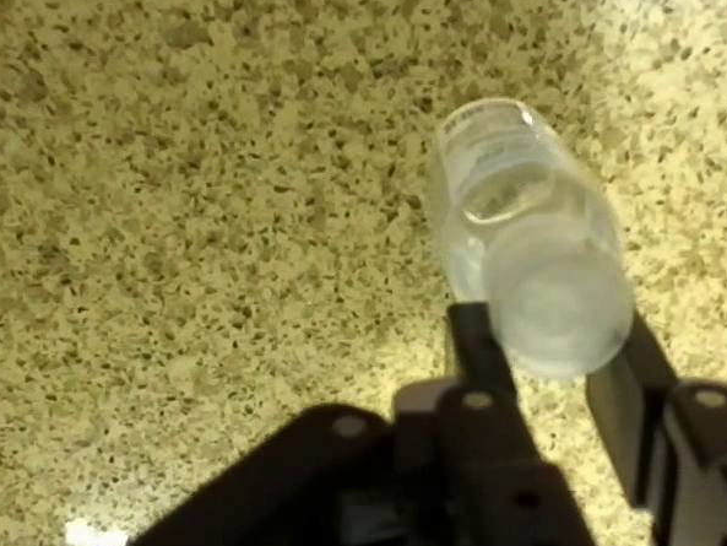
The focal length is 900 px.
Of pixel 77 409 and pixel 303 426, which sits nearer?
pixel 303 426

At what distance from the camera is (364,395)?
31.8 centimetres

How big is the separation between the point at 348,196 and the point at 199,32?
2.70 inches

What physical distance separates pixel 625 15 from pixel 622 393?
16.3 cm

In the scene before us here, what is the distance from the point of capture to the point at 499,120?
207mm

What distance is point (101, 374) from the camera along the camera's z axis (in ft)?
1.036

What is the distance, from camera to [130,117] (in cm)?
28.6

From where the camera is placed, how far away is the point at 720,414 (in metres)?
0.124

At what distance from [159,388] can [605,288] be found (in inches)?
8.25

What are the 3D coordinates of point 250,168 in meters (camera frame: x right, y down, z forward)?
(-0.036, -0.034, 0.291)

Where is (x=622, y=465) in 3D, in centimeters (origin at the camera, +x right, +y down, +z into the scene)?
(4.4, 3.3, 15.1)

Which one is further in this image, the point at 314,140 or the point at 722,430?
the point at 314,140

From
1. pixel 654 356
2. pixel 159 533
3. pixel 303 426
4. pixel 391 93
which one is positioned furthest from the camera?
pixel 391 93

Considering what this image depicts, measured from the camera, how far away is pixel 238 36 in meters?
0.277

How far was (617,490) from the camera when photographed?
1.088 ft

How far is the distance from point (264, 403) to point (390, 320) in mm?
55

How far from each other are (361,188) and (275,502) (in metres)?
0.197

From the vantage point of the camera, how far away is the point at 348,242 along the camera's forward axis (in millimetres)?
299

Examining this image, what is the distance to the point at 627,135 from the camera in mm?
287

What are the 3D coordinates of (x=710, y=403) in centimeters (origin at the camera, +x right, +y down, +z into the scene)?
(5.0, 1.9, 12.7)

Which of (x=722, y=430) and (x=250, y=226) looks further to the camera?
(x=250, y=226)

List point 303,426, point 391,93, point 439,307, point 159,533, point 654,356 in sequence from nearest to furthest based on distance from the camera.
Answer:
point 159,533 → point 303,426 → point 654,356 → point 391,93 → point 439,307

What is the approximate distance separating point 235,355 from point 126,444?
0.054 meters
